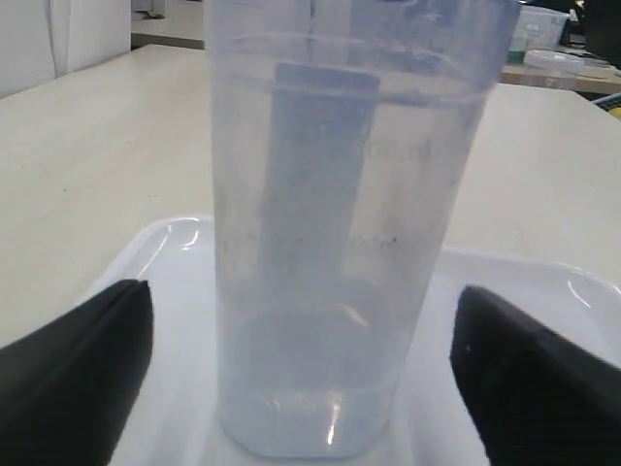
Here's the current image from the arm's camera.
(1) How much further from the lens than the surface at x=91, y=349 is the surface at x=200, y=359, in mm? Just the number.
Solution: 113
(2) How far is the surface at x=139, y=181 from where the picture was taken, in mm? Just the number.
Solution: 335
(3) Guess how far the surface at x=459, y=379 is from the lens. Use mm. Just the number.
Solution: 116
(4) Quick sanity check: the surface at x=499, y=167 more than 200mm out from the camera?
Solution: yes
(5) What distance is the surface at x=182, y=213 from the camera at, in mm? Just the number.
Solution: 300
